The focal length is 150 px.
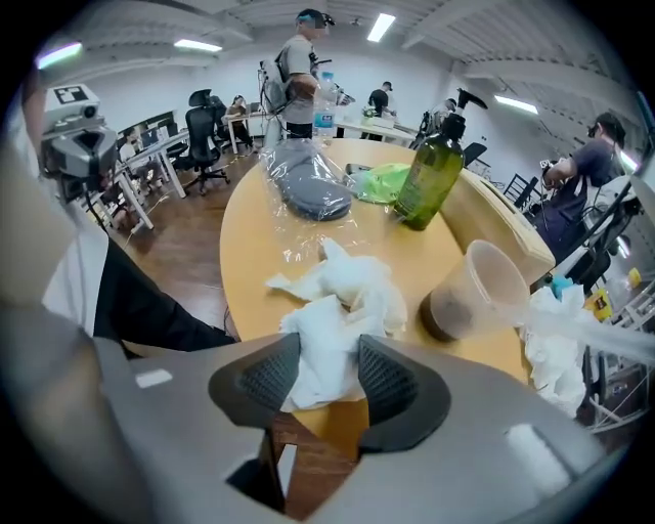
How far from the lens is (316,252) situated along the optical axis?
165 millimetres

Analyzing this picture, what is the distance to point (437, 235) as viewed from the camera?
20.0 cm

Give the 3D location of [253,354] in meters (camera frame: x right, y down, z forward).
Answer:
(-0.038, 0.048, 0.065)

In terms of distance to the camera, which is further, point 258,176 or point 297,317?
point 258,176

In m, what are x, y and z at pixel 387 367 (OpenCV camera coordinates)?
(0.031, 0.058, 0.069)

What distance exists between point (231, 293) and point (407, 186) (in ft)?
0.771

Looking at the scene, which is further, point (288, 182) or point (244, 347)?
point (288, 182)

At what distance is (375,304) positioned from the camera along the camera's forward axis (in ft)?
0.390

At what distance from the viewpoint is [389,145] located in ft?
1.776

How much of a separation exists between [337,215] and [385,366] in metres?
0.172

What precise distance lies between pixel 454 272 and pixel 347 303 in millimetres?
88

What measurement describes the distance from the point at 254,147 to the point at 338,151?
12.078 feet

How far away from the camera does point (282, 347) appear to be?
8.3cm

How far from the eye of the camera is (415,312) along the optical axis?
0.422ft

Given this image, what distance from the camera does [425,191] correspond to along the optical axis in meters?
0.163

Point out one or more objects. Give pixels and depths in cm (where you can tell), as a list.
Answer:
- round wooden table (256, 235): 17.5 cm
- green bottle (428, 174): 14.8 cm
- plastic cup (476, 292)
- crumpled white tissue (343, 307): 12.7 cm

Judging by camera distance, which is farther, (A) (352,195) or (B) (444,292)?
(A) (352,195)

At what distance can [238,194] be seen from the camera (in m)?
0.230
